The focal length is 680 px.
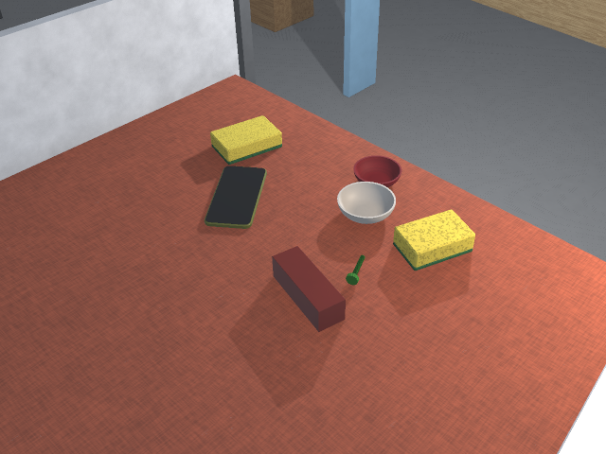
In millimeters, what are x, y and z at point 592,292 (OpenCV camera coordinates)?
(427, 97, 983)

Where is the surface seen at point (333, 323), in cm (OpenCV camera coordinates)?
(4.3, 13.5, 94.7)

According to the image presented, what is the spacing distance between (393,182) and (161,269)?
0.407 meters

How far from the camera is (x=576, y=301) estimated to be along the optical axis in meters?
0.971

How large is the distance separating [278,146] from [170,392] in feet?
1.823

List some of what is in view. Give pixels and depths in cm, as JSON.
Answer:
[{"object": "bowl", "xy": [378, 170], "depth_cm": 121.3}, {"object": "bolt", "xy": [353, 275], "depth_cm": 99.6}, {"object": "block", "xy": [309, 288], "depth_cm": 94.6}]

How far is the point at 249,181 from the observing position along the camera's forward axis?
3.912 ft

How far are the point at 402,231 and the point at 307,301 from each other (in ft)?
0.670

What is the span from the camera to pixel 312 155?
49.70 inches

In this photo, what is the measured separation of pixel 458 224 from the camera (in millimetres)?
1050

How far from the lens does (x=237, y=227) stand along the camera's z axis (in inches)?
43.60

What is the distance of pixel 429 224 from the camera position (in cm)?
105.2

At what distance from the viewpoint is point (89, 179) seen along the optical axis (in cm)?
121.8

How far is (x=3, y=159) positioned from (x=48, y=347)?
0.423 meters

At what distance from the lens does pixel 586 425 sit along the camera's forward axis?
80.2 centimetres
